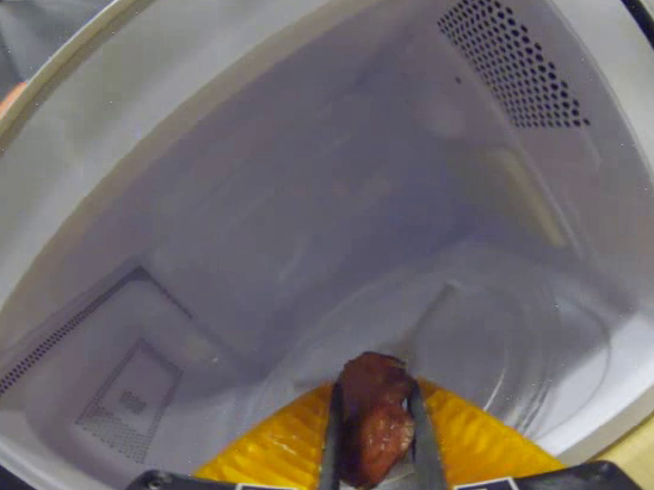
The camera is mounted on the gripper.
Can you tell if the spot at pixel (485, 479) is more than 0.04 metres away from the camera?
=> yep
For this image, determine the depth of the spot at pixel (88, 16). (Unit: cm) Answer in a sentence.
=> The spot at pixel (88, 16) lies at roughly 43.1 centimetres from the camera.
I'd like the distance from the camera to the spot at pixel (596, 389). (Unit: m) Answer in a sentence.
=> Relative to the camera, the spot at pixel (596, 389) sits at a depth of 0.142 metres.
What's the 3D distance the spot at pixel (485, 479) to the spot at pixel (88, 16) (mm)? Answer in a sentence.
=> The spot at pixel (485, 479) and the spot at pixel (88, 16) are 762 millimetres apart.
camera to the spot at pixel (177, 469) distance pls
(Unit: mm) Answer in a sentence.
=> The camera sees the spot at pixel (177, 469) at a depth of 190 millimetres.
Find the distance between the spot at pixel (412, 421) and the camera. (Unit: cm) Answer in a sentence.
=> Seen from the camera, the spot at pixel (412, 421) lies at a depth of 11.1 centimetres.
